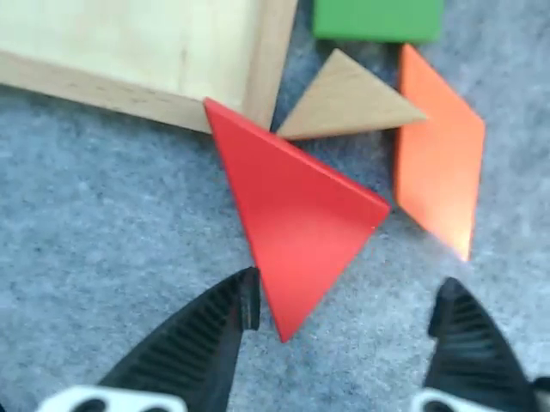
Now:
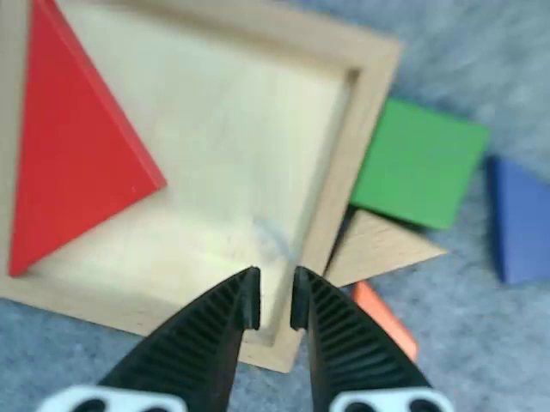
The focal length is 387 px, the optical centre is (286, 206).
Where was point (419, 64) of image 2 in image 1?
out of view
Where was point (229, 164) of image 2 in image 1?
out of view
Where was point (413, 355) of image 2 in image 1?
[469, 146]
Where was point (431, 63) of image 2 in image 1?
out of view
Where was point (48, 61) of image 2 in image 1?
out of view
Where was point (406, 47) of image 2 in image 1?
out of view
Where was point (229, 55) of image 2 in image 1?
out of view
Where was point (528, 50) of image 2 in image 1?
out of view
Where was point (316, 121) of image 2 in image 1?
out of view
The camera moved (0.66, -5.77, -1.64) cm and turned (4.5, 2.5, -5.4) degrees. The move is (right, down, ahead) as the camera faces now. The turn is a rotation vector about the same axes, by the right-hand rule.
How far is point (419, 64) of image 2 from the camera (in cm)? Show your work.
In image 1: out of view, so can't triangulate
Depth ≈ 11.9 cm
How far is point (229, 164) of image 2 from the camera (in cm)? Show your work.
In image 1: out of view, so can't triangulate
Depth ≈ 12.8 cm
